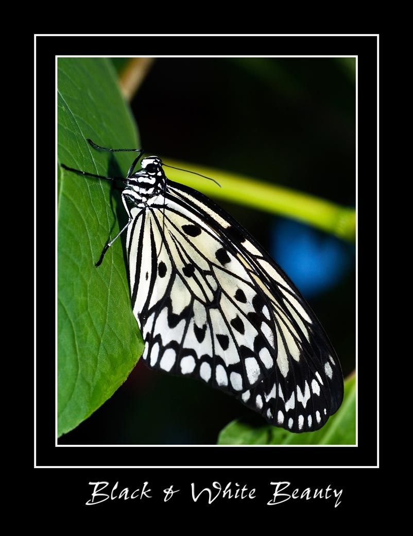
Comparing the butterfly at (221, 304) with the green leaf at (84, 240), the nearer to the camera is the green leaf.
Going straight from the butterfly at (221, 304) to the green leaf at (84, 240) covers 4.8 cm.
